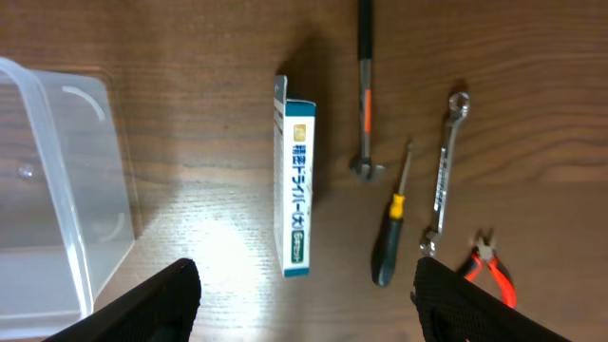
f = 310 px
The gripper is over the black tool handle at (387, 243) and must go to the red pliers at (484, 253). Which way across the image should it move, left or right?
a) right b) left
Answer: a)
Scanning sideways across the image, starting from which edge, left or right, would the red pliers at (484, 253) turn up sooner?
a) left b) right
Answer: b)
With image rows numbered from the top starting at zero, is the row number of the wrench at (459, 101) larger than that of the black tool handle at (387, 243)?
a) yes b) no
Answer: b)
